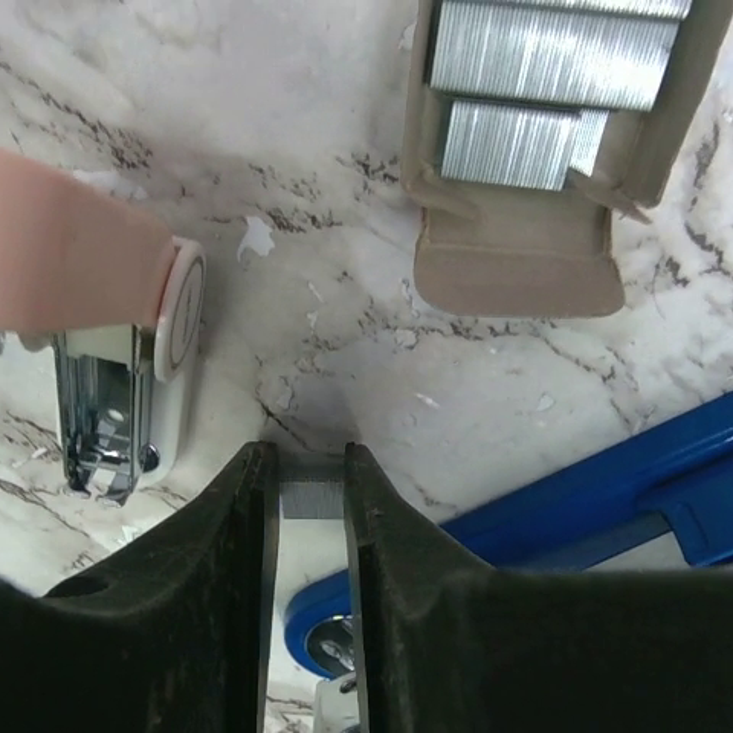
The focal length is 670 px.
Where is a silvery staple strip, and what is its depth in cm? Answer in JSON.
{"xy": [526, 54], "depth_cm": 9.9}
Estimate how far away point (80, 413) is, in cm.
12.8
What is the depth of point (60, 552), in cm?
17.9
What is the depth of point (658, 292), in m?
0.12
